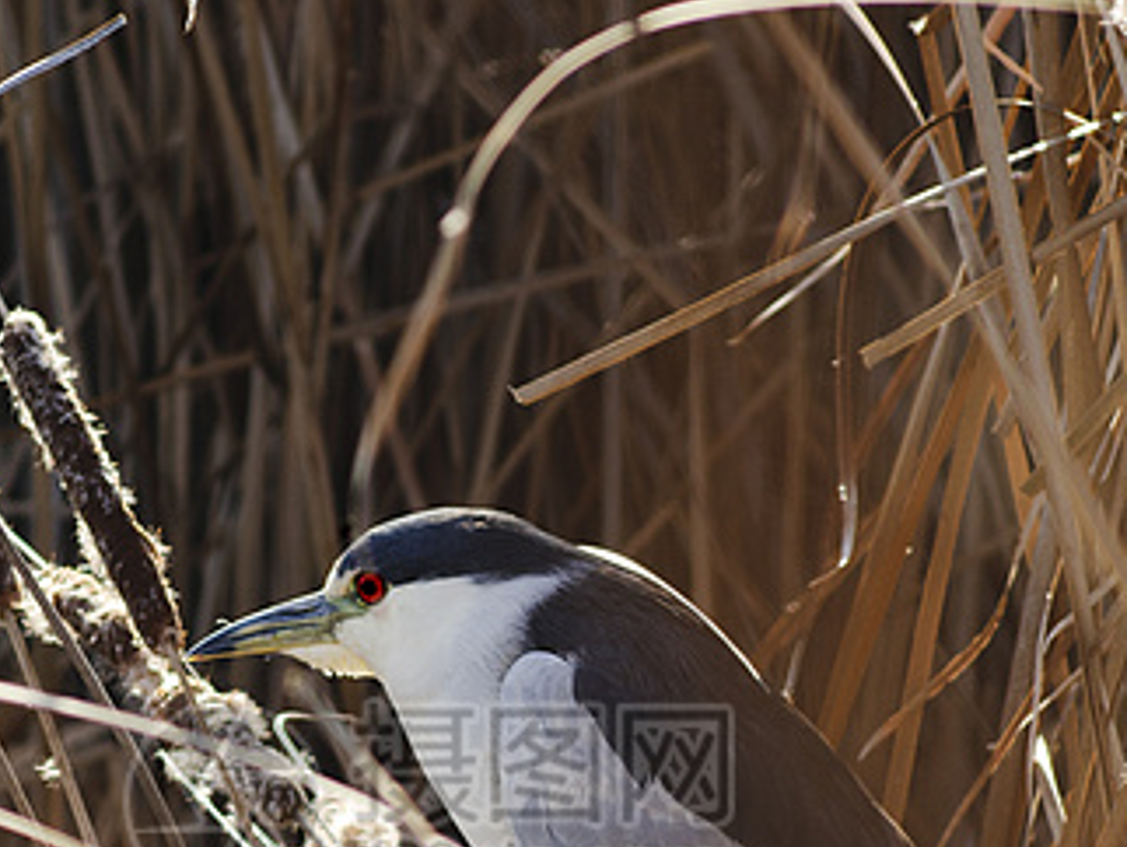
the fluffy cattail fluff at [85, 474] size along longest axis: 0.17 metres
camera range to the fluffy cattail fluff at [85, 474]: 1.22 metres
